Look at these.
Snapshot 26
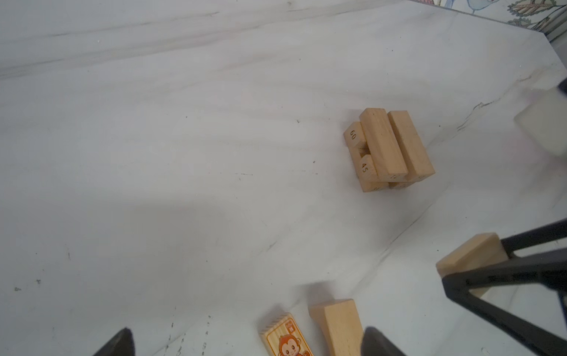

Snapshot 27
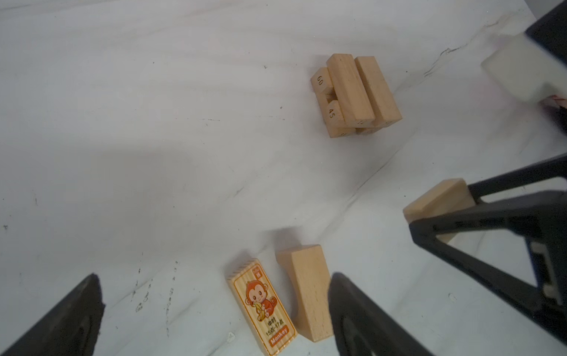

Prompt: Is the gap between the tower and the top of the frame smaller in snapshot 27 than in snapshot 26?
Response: yes

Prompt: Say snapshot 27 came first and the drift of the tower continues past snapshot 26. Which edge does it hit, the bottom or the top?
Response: the bottom

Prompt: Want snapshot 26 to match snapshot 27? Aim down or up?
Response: down

